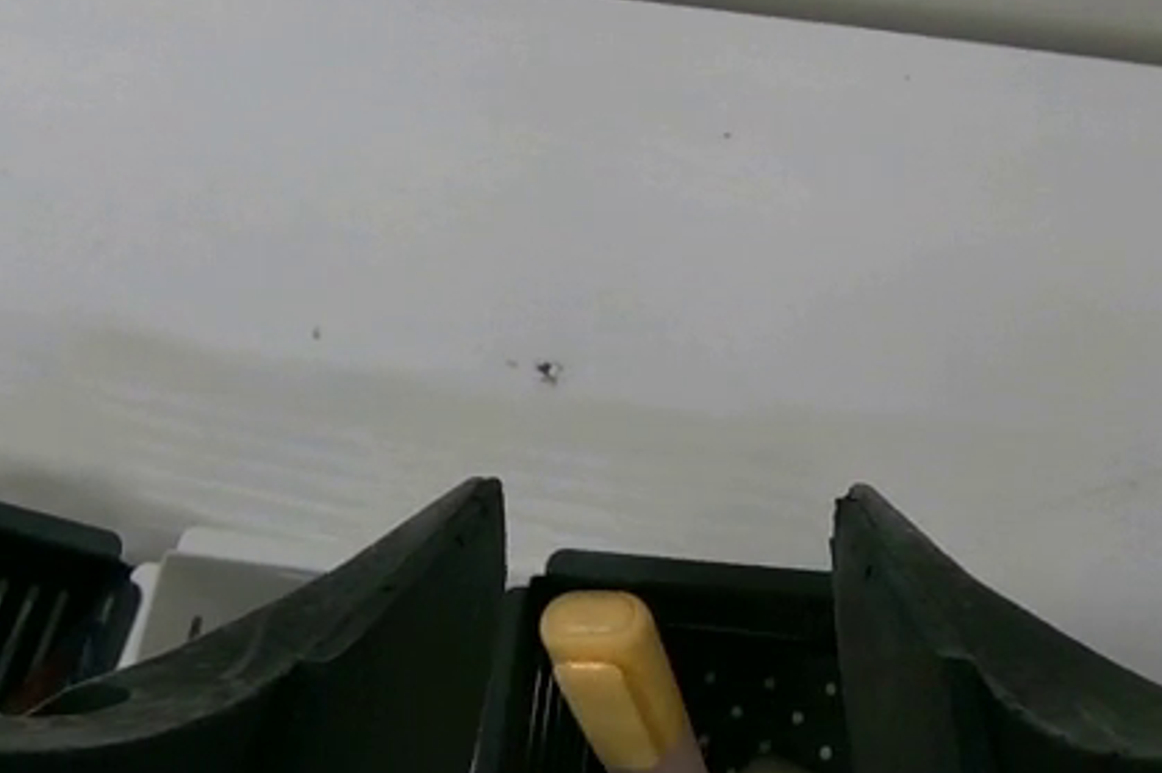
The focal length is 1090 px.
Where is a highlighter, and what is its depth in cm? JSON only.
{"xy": [611, 666], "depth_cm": 21.9}
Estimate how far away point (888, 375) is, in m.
0.341
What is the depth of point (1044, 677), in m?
0.082
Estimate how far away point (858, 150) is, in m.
0.368
